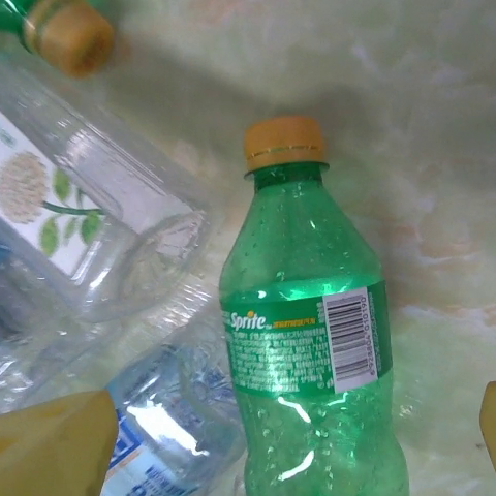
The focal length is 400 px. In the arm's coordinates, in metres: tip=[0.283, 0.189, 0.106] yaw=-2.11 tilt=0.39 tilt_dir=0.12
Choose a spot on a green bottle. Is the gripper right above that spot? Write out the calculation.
Green bottle: pixel (304, 305)
Going straight down, the gripper lands at: (322, 352)
Error right in the image ≈ -0.006 m
Error up in the image ≈ 0.015 m
Image right, in the arm's axes = (cos(yaw), sin(yaw)) = (cos(-2.11), sin(-2.11)) = (-0.513, -0.858)
Image up, in the arm's axes = (-sin(yaw), cos(yaw)) = (0.858, -0.513)
Move = error right × image right + error up × image up = -0.006 × (-0.513, -0.858) + 0.015 × (0.858, -0.513) = (0.016, -0.003) m
New position = tip + move = (0.283, 0.189) + (0.016, -0.003) = (0.299, 0.186) m
Distance to move = √(0.016² + (-0.003)²) = 0.016 m
Lined up (within 0.02 m)? 0.016 < 0.02, so yes
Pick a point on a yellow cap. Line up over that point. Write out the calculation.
Yellow cap: pixel (281, 140)
Going straight down, the gripper lands at: (322, 352)
Error right in the image ≈ -0.018 m
Error up in the image ≈ 0.069 m
Image right, in the arm's axes = (cos(yaw), sin(yaw)) = (cos(-2.11), sin(-2.11)) = (-0.513, -0.858)
Image up, in the arm's axes = (-sin(yaw), cos(yaw)) = (0.858, -0.513)
Move = error right × image right + error up × image up = -0.018 × (-0.513, -0.858) + 0.069 × (0.858, -0.513) = (0.068, -0.020) m
New position = tip + move = (0.283, 0.189) + (0.068, -0.020) = (0.351, 0.169) m
Distance to move = √(0.068² + (-0.020)²) = 0.071 m
Already lined up (within 0.02 m)? 0.071 ≥ 0.02, so no
